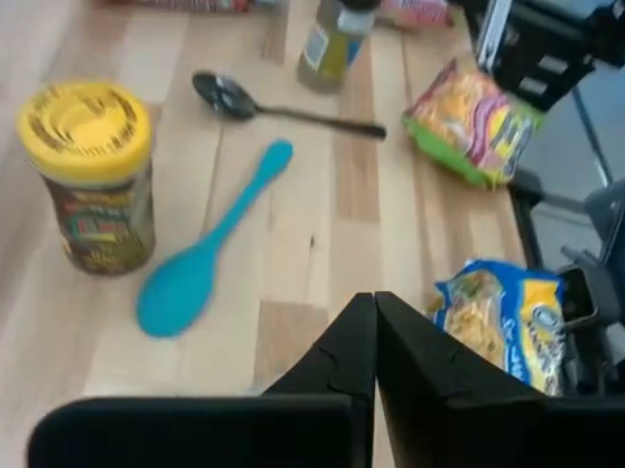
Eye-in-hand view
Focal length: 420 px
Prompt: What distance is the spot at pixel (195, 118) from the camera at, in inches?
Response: 13.0 inches

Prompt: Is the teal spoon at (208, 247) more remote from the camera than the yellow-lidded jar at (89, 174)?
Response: Yes

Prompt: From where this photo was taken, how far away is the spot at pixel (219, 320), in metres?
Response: 0.262 metres

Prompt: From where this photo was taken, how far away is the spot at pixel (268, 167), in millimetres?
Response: 320 millimetres

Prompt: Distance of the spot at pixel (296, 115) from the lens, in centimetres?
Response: 36.3 centimetres

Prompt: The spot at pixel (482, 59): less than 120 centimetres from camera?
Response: Yes

